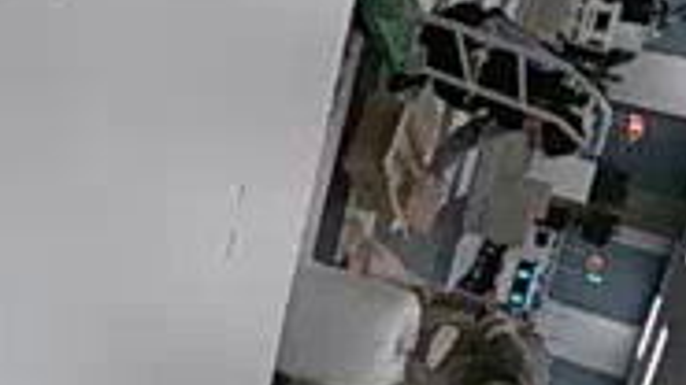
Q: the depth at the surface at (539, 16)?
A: 22.9 feet.
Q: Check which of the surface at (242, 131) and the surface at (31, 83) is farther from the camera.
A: The surface at (242, 131).
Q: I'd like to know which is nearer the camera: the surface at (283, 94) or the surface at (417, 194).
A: The surface at (283, 94).
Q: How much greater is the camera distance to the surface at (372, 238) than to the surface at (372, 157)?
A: 2.9 feet.
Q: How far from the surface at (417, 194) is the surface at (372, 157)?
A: 2.1 feet.
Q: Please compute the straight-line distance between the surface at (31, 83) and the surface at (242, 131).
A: 0.7 feet.
